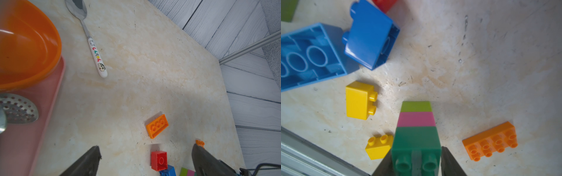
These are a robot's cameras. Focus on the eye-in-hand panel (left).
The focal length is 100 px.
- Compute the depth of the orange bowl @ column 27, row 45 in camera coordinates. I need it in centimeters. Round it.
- I'd estimate 14 cm.
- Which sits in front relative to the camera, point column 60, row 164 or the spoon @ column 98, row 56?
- Point column 60, row 164 is closer.
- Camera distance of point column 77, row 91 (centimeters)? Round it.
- The depth is 18 cm.
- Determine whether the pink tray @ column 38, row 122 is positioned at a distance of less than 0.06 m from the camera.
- No.
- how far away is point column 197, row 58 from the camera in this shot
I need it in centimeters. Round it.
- Close to 52 cm.
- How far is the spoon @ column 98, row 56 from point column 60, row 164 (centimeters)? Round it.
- Best guess: 18 cm.
